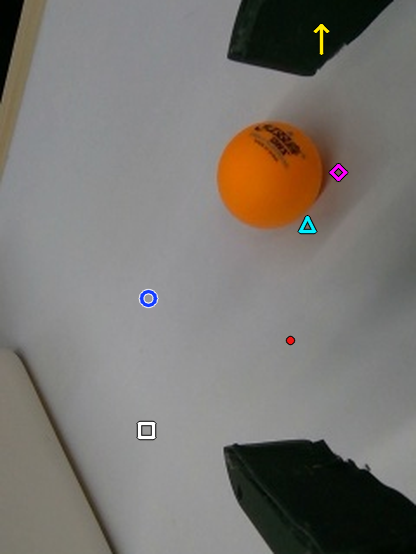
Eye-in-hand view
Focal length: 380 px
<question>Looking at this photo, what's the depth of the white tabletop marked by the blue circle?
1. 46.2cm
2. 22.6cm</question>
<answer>2.</answer>
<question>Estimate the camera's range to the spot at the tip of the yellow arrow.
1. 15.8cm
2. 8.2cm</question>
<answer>2.</answer>
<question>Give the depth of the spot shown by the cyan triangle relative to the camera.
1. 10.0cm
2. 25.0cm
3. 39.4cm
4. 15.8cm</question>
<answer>4.</answer>
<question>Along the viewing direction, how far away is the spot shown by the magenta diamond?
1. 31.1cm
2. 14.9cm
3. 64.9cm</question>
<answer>2.</answer>
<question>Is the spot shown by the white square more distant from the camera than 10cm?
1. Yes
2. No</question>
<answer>1.</answer>
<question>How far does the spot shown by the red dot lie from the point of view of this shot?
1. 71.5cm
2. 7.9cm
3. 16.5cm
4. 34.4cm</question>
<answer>3.</answer>
